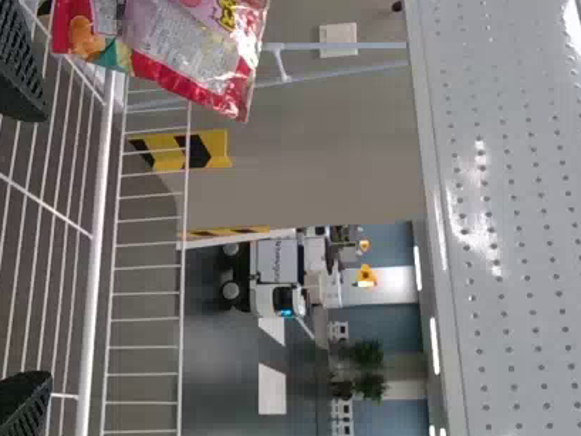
As far as I can tell, pixel x=497, y=426 is forty-eight centimetres from the camera.
The distance between the lens and the bag at x=161, y=22 is fifty-six centimetres.
Between pixel x=449, y=392 and pixel x=324, y=91, the one that comes first in depth is pixel x=449, y=392.
In the comparison between pixel x=465, y=388 and pixel x=284, y=4, the closer to the camera is pixel x=465, y=388.
Pixel x=497, y=166 appears at a camera distance of fifty-six centimetres.
Pixel x=304, y=104 lies at roughly one hundred seventy-nine centimetres from the camera.
